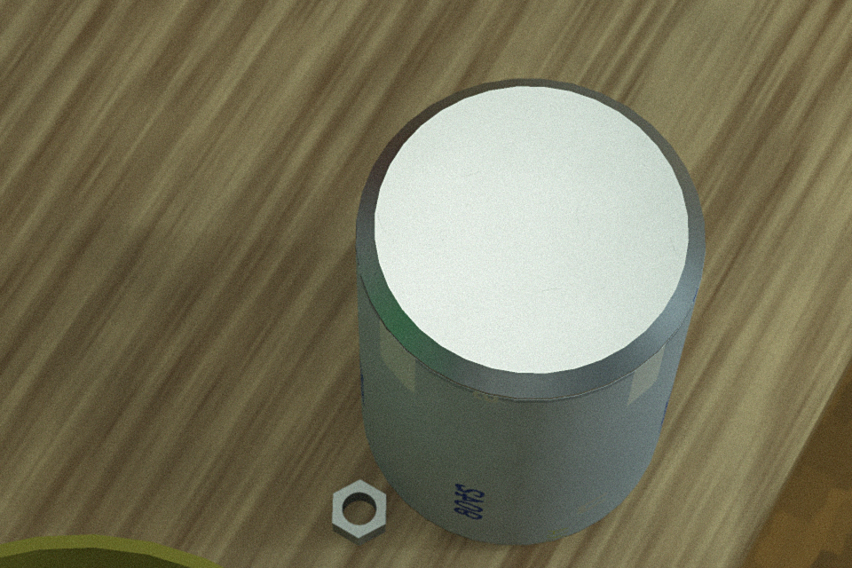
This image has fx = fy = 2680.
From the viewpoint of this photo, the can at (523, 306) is 555 millimeters away.
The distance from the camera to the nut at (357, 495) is 650 millimeters.
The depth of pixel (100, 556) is 589 millimeters.
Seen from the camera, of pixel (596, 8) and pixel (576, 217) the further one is pixel (596, 8).
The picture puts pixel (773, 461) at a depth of 659 millimeters.
